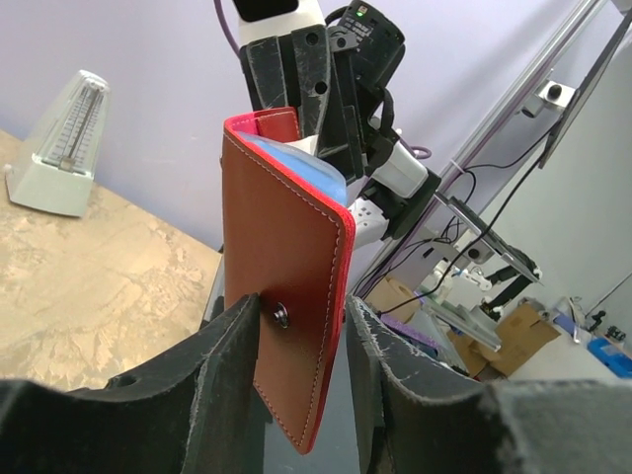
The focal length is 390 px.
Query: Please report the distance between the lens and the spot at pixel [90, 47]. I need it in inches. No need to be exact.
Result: About 25in from the camera.
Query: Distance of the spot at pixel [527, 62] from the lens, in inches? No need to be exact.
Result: Depth: 29in.
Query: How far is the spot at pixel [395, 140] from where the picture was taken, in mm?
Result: Depth: 429mm.
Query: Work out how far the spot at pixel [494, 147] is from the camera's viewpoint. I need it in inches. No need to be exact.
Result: 30in from the camera.
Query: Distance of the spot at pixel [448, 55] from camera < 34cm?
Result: No.
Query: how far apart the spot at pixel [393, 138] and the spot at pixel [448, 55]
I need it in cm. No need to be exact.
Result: About 39cm.
